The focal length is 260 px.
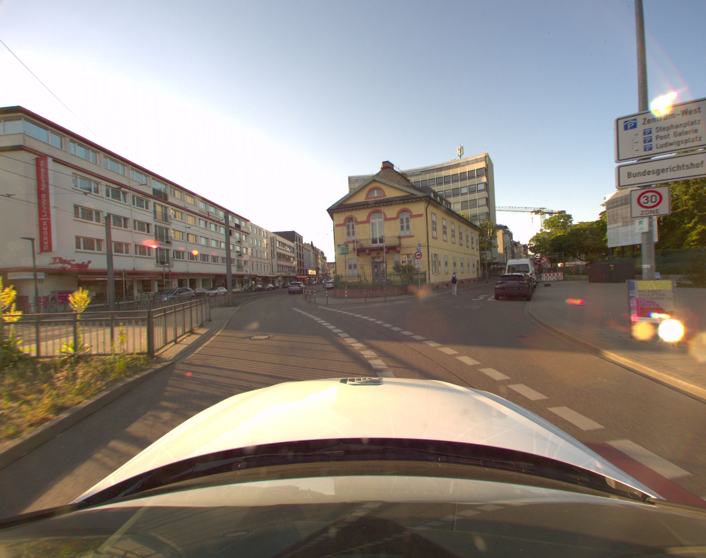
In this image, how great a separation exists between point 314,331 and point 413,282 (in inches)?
650

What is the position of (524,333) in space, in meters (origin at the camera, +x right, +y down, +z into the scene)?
(4.14, 1.37, 6.55)

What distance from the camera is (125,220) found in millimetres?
29464

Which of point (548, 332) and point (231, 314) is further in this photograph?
point (231, 314)

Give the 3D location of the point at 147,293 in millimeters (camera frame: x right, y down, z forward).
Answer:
(-25009, 1847, 31443)

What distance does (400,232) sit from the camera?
26.0 metres

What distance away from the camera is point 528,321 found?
8075 mm

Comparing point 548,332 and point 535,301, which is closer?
point 548,332

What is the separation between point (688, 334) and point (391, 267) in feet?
69.7

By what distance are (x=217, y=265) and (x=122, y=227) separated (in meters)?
18.2

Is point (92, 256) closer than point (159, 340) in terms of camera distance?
No

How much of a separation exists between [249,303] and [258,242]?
50.3m

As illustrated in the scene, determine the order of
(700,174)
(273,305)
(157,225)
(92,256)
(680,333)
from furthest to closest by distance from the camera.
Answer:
(157,225), (92,256), (273,305), (680,333), (700,174)

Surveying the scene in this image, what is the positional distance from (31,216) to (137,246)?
1000 centimetres

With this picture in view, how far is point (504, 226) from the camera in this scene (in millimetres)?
77938

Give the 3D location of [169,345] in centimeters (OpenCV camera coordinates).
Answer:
(-440, 156, 615)

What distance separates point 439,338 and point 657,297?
14.3 metres

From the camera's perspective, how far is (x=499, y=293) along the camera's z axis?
14.3m

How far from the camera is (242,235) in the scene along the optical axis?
2274 inches

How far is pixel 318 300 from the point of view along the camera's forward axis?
63.1ft

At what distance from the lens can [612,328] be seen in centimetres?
644

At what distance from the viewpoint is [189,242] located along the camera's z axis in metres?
40.1

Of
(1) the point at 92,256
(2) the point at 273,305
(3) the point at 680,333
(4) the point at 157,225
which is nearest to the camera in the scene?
(3) the point at 680,333
